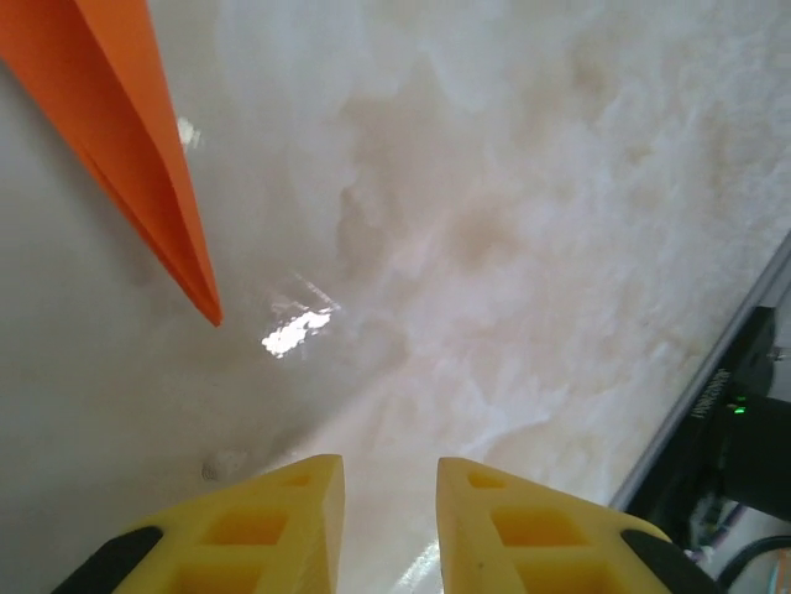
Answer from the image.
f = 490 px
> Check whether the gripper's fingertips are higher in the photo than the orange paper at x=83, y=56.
no
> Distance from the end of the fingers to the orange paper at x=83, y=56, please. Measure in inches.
3.4
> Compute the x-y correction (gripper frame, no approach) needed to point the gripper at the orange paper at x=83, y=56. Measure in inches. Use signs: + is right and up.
(-1.7, 2.9)
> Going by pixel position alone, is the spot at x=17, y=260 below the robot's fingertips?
no
